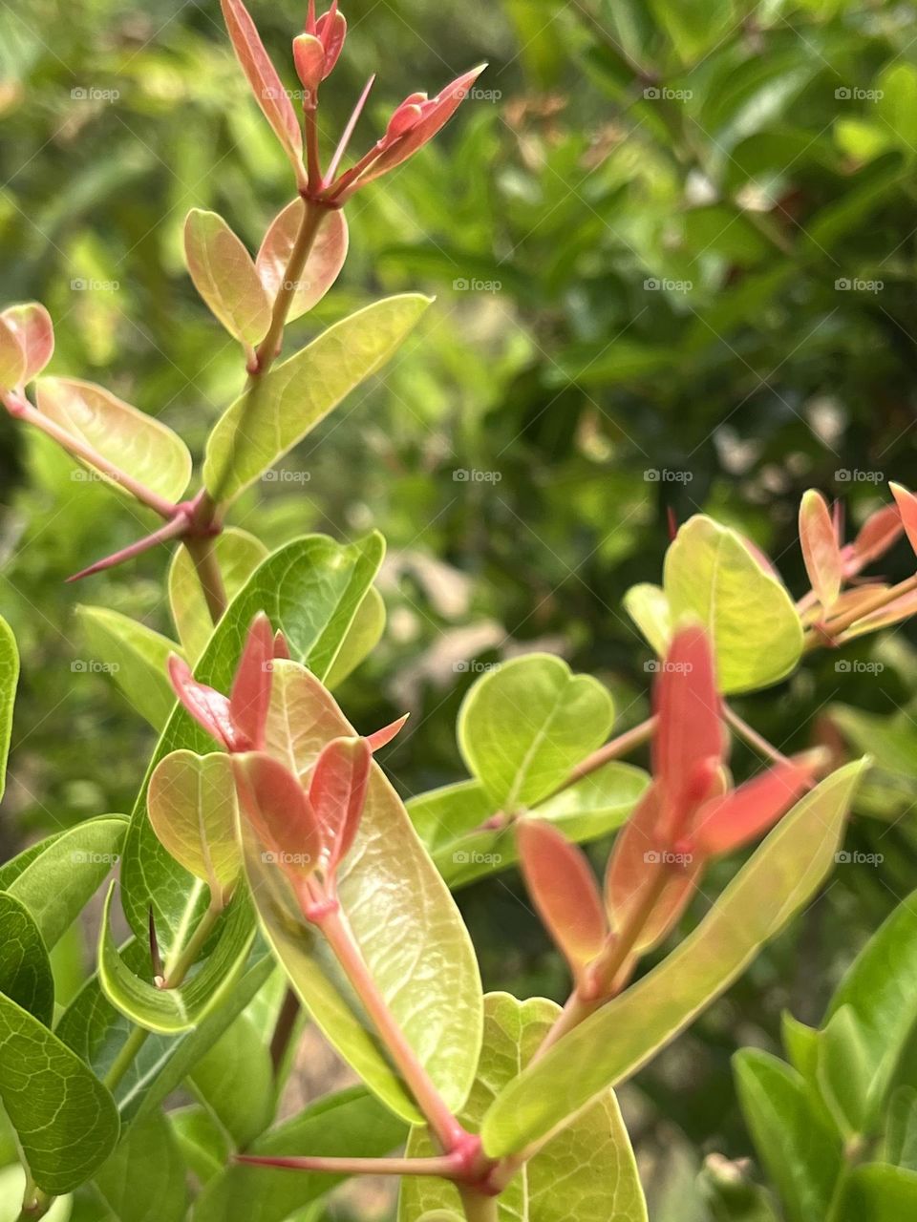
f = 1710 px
> What's the distance to the plant stem located at (389, 1030) from the camera position?
159 mm
> Estimate the distance that separates the oval leaf located at (302, 393) and the red leaf located at (563, 891).
95 mm
> How far from the plant stem located at (389, 1030) is the leaf pair located at (262, 274)?
98 mm
> Estimate, in the real 3D scene, the distance from the young leaf located at (376, 917) to the spot at (237, 448).
74 mm
> Taking depth into account, what's the distance between the spot at (255, 799) and the spot at (380, 898)?
24 mm
> whats closer to the camera the red leaf located at (563, 891) or the oval leaf located at (302, 393)
the red leaf
> What's the camera depth reading for the young leaf located at (376, 917)?
174 mm
> I need to know which of the leaf pair located at (262, 274) and the spot at (380, 898) is farther from the camera.
the leaf pair located at (262, 274)
